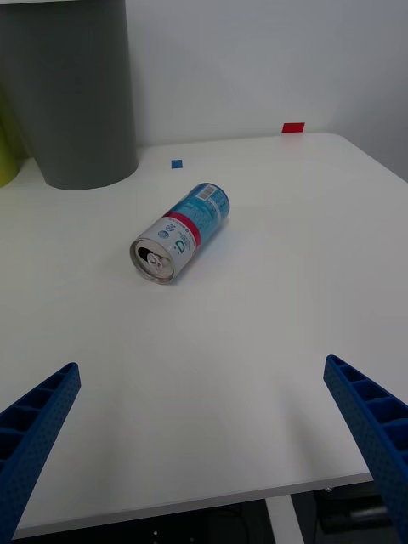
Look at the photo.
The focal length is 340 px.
Query: For the log: distance between the can at (181,231) and the point at (172,321)?
Result: ~8.9 cm
Query: Say how far the point at (211,291) is from the point at (77,515).
Result: ~20.1 cm
Query: What's the depth to the can at (181,231)?
Result: ~32.7 cm
